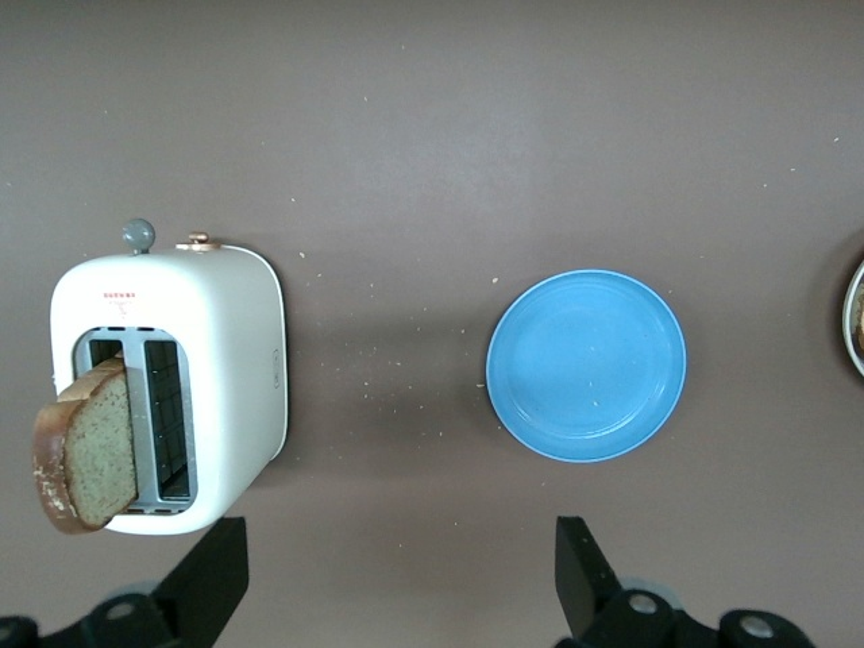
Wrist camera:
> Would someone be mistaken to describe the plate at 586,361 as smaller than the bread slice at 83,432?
Yes.
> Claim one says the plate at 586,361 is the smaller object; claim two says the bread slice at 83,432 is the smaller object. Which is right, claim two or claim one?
Claim two.
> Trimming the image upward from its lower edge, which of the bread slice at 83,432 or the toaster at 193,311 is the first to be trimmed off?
The bread slice.
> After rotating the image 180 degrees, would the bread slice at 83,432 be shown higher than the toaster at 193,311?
Yes.
